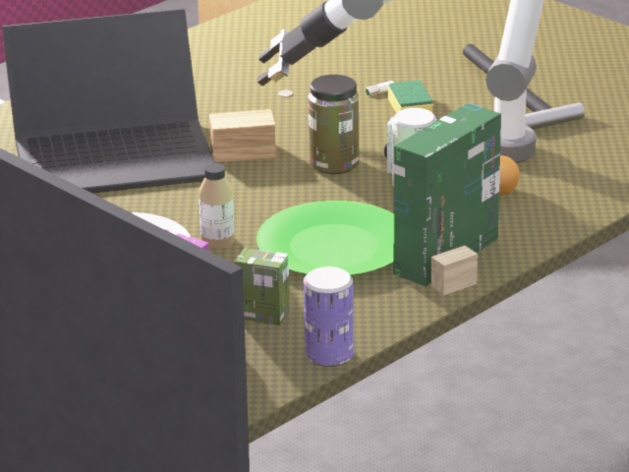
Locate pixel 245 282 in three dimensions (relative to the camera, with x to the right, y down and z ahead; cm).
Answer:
(-9.6, 6.5, 313.0)

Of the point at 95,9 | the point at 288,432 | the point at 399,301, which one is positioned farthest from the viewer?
the point at 95,9

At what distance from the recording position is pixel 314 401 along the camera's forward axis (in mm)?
3011

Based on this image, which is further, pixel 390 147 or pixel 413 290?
pixel 390 147

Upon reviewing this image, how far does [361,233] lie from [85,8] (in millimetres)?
2749

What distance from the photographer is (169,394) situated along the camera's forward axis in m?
2.981

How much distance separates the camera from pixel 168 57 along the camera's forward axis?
12.144ft

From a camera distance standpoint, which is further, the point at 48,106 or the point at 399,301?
the point at 48,106

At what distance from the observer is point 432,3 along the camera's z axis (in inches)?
162.92

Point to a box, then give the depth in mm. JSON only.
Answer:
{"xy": [264, 285], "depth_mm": 3122}

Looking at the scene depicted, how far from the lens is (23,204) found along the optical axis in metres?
3.073

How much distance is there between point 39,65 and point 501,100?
753 mm

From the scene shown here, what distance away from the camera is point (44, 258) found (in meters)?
3.082

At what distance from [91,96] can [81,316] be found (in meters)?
0.695

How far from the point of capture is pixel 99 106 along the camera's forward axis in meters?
3.676

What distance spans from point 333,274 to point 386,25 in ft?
3.681

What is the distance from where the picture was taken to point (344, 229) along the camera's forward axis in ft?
11.088

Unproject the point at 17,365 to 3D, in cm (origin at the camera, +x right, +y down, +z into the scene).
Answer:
(-42.6, 18.5, 323.8)
